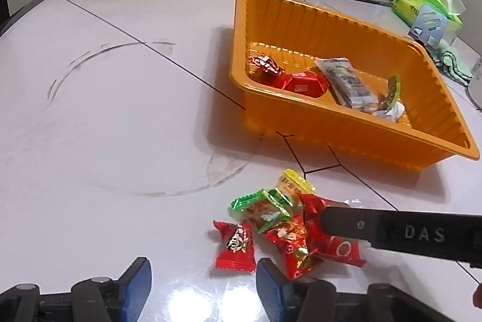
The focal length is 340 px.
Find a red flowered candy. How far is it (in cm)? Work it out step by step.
Position in the image: (237, 254)
Endpoints: (234, 223), (235, 270)
Size in the image = sqrt((235 - 234)^2 + (270 - 223)^2) = 47 px
Real size ≈ 3.3 cm
Depth = focal length * real size / size in the image = 340 * 3.3 / 47 = 23.9 cm
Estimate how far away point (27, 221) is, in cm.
23.5
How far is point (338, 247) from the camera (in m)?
0.233
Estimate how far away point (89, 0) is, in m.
0.434
